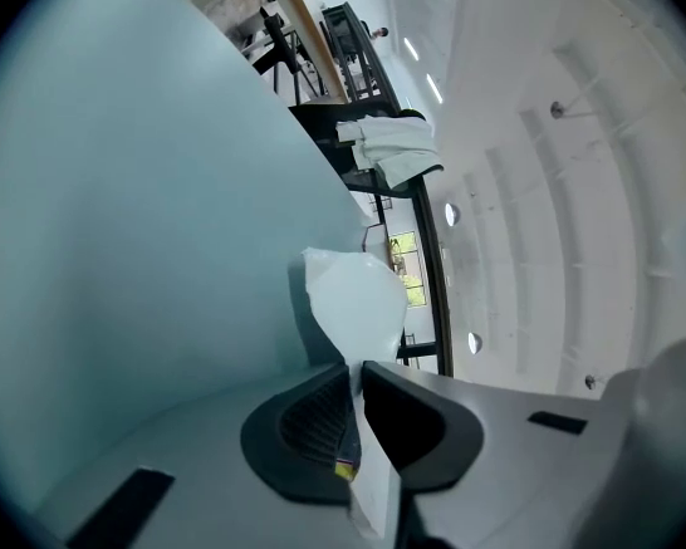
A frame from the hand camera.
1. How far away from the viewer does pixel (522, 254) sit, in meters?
~3.05 m
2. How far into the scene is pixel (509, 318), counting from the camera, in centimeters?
~364 cm
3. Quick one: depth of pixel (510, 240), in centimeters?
~333 cm
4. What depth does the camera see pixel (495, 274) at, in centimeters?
~406 cm
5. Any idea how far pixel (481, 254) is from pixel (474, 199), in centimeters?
~157 cm
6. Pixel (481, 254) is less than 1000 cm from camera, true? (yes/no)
yes
